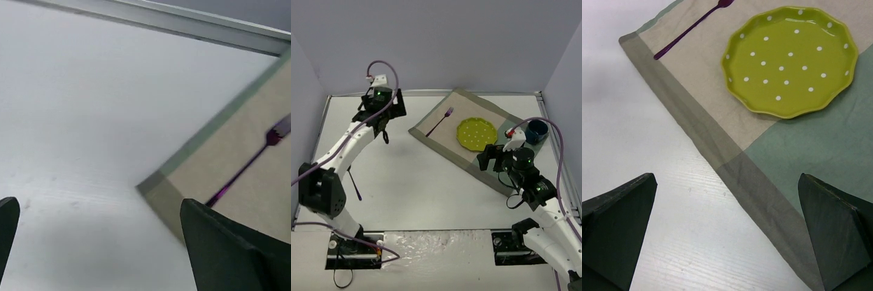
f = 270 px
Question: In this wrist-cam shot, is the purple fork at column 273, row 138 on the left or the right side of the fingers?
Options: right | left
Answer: right

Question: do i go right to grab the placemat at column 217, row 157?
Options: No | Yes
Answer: Yes

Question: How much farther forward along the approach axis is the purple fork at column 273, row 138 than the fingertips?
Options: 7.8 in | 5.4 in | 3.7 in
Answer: 7.8 in

